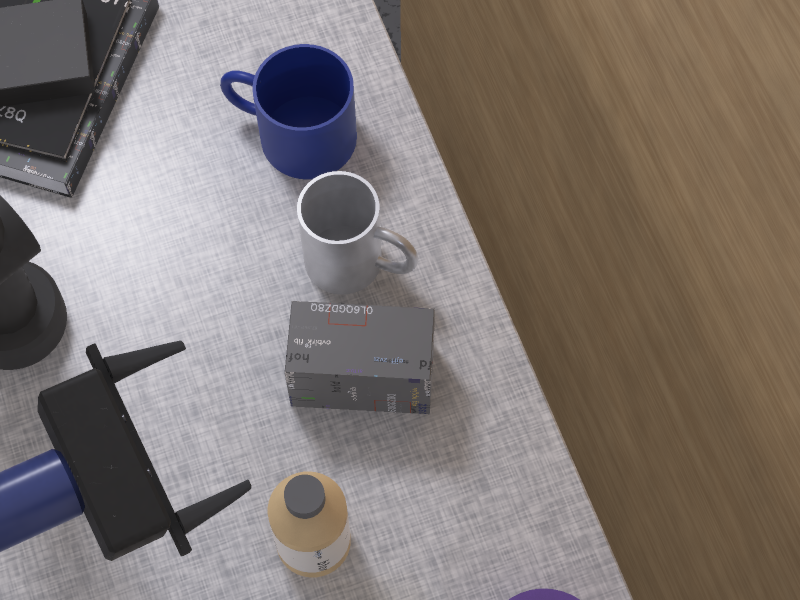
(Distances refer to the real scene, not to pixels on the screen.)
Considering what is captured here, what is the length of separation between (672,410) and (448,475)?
28.1 centimetres

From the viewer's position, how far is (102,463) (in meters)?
0.93

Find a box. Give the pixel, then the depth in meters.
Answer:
(360,357), 1.321 meters

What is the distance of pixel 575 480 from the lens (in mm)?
1356

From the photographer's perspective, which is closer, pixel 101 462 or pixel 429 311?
pixel 101 462

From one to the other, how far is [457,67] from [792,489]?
2.658 feet

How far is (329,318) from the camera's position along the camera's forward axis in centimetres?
133.5

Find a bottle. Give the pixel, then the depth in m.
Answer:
(310, 524), 1.237 m

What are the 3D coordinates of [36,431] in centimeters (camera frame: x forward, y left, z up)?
(137.7, 29.9, -10.8)

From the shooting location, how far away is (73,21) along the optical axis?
1.47 metres

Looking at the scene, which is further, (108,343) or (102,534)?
(108,343)

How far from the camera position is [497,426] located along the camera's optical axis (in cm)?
137.6

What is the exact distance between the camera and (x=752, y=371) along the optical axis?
4.224 ft

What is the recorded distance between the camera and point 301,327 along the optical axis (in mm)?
1332

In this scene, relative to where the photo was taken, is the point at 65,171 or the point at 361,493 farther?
the point at 65,171

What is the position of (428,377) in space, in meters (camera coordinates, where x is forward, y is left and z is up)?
(1.313, -0.022, -0.061)

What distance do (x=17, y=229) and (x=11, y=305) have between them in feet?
0.30

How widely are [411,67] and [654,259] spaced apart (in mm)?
843

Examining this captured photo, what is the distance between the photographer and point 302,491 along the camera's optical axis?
1.23 metres
